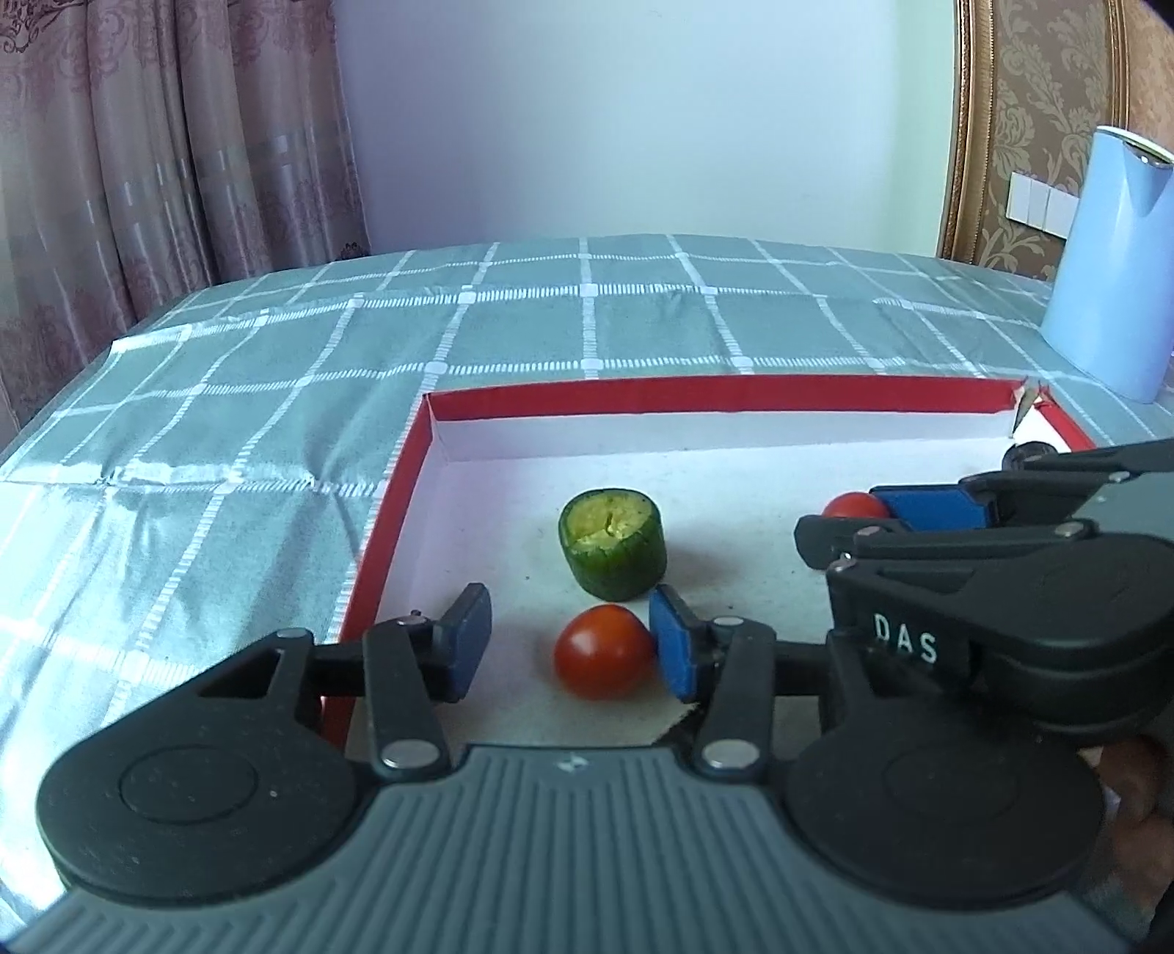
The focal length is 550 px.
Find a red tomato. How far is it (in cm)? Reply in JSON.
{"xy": [604, 650], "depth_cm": 14.0}
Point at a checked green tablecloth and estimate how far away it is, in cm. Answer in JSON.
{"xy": [588, 323], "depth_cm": 35.4}
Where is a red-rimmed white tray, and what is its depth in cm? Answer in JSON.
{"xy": [397, 478], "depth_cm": 18.5}
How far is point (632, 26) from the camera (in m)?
0.755
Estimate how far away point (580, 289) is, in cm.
39.8
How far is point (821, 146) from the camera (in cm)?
80.4
